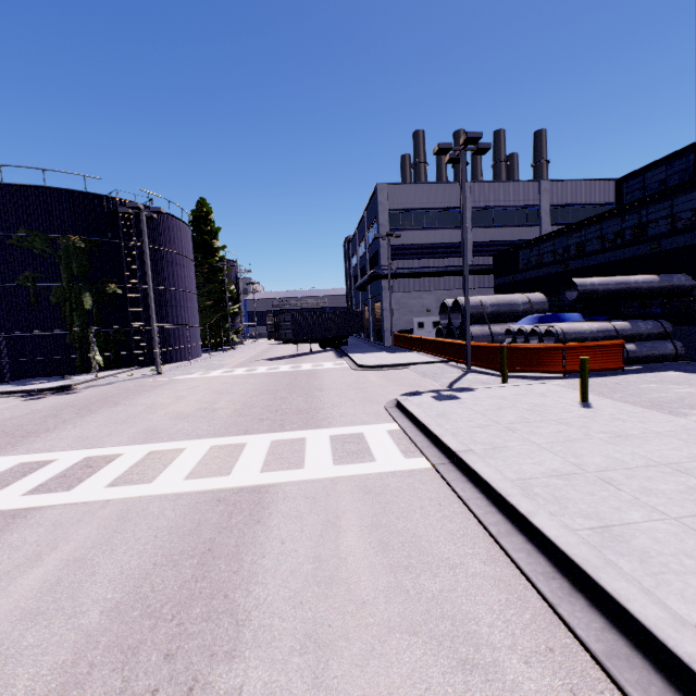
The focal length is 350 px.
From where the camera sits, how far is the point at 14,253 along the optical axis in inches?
852

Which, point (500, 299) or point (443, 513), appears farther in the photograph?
point (500, 299)

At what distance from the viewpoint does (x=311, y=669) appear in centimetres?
280

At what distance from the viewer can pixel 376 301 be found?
38.1 m

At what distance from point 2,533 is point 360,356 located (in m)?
20.2

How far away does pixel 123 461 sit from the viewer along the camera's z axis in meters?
7.57

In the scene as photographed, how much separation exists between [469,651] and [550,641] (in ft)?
2.32

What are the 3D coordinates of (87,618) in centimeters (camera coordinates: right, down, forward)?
(-257, 266, 343)

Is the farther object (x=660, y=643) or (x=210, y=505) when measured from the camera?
(x=210, y=505)

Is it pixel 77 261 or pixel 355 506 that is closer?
pixel 355 506

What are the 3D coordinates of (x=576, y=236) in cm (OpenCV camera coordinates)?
(1409, -686, 2142)

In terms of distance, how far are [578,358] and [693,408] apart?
17.1ft

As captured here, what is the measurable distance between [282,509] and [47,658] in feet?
9.06

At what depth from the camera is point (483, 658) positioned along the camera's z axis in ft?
9.21

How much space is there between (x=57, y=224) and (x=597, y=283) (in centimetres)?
3073

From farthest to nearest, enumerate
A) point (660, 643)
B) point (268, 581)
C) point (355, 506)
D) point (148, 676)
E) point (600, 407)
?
point (600, 407) → point (355, 506) → point (268, 581) → point (148, 676) → point (660, 643)

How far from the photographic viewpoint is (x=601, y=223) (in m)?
19.5

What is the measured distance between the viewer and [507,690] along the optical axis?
8.41 feet

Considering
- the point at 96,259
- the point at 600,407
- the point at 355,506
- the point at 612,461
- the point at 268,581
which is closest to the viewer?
the point at 268,581

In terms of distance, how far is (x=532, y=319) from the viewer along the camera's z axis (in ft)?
61.0

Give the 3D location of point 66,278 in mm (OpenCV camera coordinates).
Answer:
(-18327, -4502, 22688)

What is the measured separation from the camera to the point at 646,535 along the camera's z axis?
378 centimetres

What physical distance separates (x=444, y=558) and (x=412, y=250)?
31794mm
